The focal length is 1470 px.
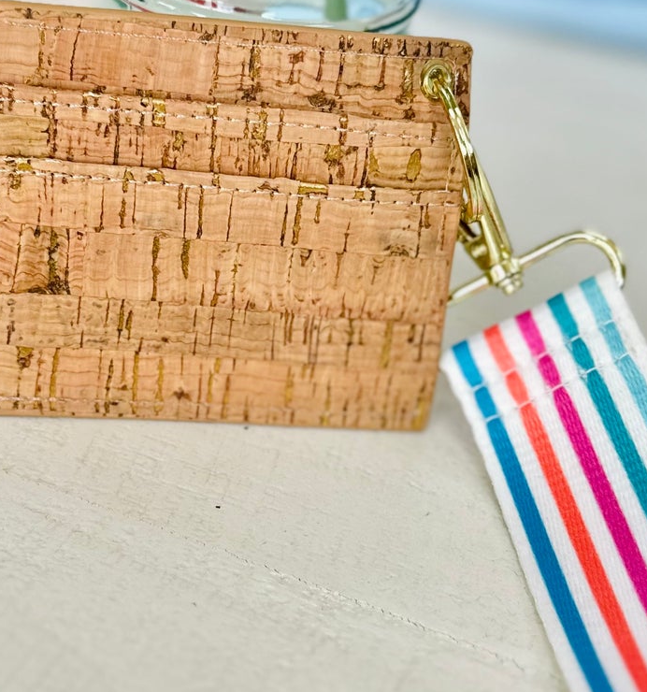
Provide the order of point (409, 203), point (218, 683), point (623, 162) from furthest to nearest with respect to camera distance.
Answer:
1. point (623, 162)
2. point (409, 203)
3. point (218, 683)

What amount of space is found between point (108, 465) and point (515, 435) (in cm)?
11

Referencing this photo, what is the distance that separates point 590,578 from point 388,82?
14 centimetres

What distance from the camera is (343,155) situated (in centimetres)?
39

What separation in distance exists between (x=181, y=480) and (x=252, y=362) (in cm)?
4

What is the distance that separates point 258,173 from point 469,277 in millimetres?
159

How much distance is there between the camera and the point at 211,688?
1.07 feet

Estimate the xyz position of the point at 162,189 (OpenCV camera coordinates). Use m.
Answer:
(-0.04, -0.04, 0.38)

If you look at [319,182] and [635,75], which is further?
[635,75]

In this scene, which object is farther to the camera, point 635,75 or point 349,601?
point 635,75

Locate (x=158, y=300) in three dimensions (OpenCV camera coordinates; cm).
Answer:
(-4, -1, 39)

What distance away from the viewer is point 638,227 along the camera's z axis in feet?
1.88

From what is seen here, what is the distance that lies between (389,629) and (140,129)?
14 cm

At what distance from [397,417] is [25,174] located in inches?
4.9

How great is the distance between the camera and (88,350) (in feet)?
1.31

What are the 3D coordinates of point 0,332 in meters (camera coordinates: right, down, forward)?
(-0.09, 0.00, 0.39)

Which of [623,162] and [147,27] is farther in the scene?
[623,162]

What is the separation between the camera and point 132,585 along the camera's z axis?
35 centimetres

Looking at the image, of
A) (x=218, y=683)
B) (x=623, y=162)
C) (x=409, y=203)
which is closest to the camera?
(x=218, y=683)

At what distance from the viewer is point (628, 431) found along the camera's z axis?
15.9 inches

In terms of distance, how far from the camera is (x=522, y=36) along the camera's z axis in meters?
0.72

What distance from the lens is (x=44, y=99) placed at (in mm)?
371

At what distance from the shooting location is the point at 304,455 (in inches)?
16.2
